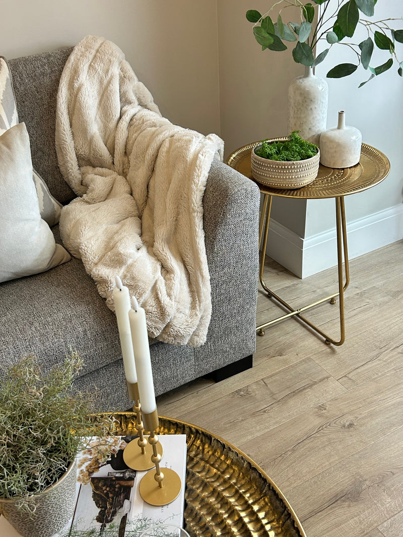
Prompt: How far off is the hammered gold tray at (325, 175) from whoever took this picture?
Response: ~7.2 ft.

Prompt: Give an estimate of the distance between the tall speckled vase at (308, 105) and the white taper candle at (142, 358).
Response: ~3.6 ft.

Prompt: So how much further back is the tall speckled vase at (308, 105) than the white taper candle at (142, 358), then?
Response: ~2.6 ft.

Prompt: Which is closer: the gold candlestick holder at (158, 479), the cream faux fur throw?
Response: The gold candlestick holder.

Prompt: Is the distance from the camera to the spot at pixel (28, 81) smaller than the distance from the camera to the spot at pixel (389, 269)?
Response: Yes.

Prompt: From the camera's point of view, is the spot at pixel (221, 37) more than 4 ft away?
Response: Yes.

Prompt: Can you estimate how far the cream faux fur throw at (133, 193) is from the gold candlestick holder at (158, 479)?
Response: ~3.0 ft.

Prompt: Where along the depth axis is the spot at pixel (57, 300), counting from the camera?
Response: ~6.4 ft.

